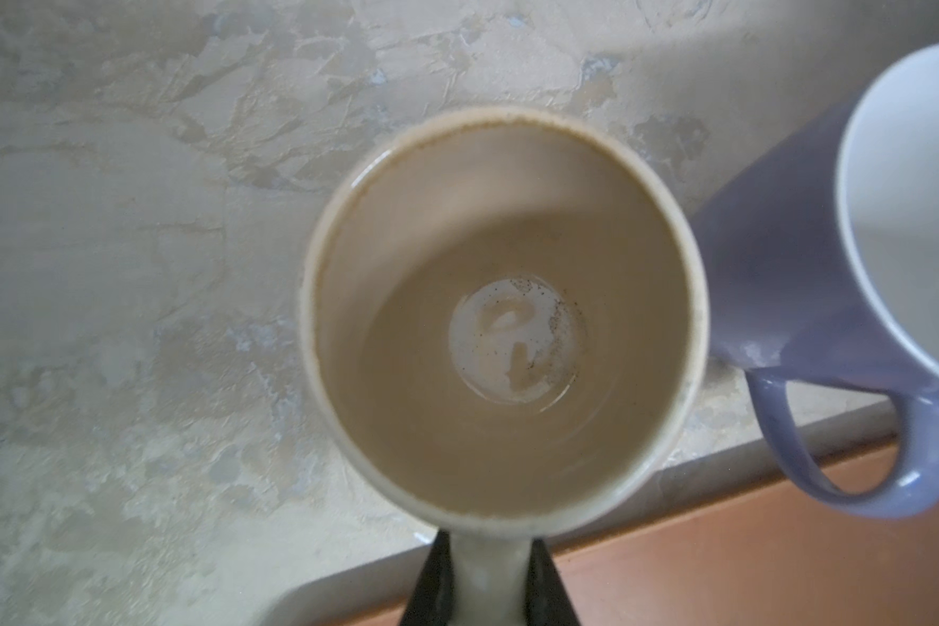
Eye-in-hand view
The TCP must translate sideways to align with the lavender mug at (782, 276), by ninety millimetres right.
Along the tool axis, the lavender mug sits beyond the tool tip by thirty-seven millimetres.
To line up on the lavender mug, the camera view shows the gripper should go up.
